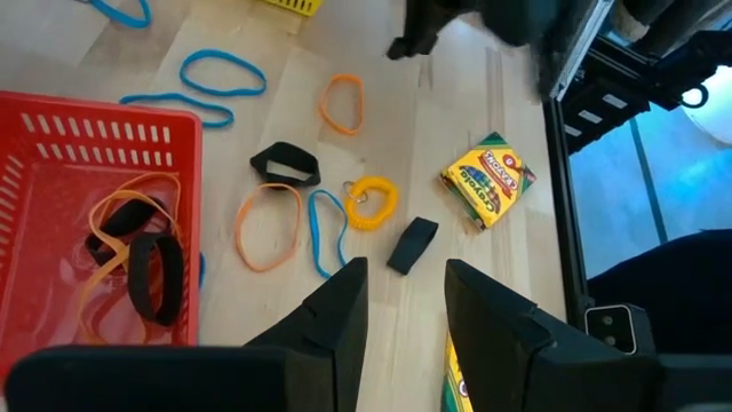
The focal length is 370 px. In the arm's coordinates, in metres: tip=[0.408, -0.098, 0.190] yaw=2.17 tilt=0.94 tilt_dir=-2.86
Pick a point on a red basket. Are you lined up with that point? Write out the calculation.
Red basket: pixel (80, 147)
Where the gripper would land, going straight down: (281, 358)
Offset right in the image ≈ -0.149 m
Offset up in the image ≈ 0.113 m
Image right, in the arm's axes = (cos(yaw), sin(yaw)) = (cos(2.17), sin(2.17)) = (-0.564, 0.826)
Image up, in the arm's axes = (-sin(yaw), cos(yaw)) = (-0.826, -0.564)
Move = offset right × image right + offset up × image up = -0.149 × (-0.564, 0.826) + 0.113 × (-0.826, -0.564) = (-0.009, -0.187) m
Goal = tip + move = (0.408, -0.098) + (-0.009, -0.187) = (0.399, -0.285) m
Distance to move = √((-0.009)² + (-0.187)²) = 0.187 m
Lined up (within 0.02 m)? 0.187 ≥ 0.02, so no
